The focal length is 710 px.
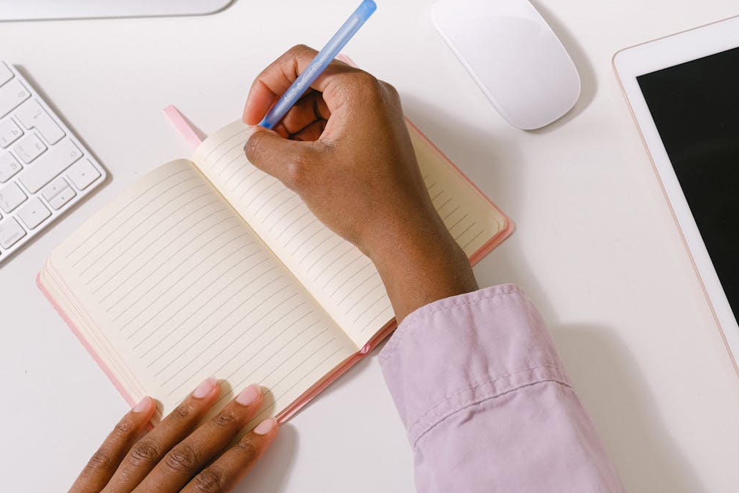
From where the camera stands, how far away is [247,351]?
0.57 metres

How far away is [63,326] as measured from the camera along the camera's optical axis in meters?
0.59

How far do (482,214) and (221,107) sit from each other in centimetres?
26

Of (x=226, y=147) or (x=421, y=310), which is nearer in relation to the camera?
(x=421, y=310)

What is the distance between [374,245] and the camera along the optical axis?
57 centimetres

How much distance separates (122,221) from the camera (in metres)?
0.60

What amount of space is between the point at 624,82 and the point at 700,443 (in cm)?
32

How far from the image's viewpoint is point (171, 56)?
2.24 ft

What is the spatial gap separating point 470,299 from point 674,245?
21 centimetres

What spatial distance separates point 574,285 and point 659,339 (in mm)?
80

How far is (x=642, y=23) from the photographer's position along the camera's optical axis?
27.0 inches

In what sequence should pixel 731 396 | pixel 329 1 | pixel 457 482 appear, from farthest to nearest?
pixel 329 1
pixel 731 396
pixel 457 482

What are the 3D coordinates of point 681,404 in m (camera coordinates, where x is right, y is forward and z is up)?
(0.25, 0.56, -0.13)

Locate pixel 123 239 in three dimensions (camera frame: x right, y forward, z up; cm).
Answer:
(-21, 60, 1)

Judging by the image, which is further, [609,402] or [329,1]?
[329,1]

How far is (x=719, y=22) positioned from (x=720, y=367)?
303 mm

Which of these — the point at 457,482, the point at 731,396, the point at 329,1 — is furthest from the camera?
the point at 329,1

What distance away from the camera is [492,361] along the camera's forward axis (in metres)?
0.51

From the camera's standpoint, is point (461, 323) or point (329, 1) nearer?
point (461, 323)

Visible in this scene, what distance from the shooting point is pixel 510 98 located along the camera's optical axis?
649mm

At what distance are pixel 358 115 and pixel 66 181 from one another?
27 centimetres

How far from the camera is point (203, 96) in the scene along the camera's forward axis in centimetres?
67

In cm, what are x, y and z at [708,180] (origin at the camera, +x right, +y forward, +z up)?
(28, 60, 5)
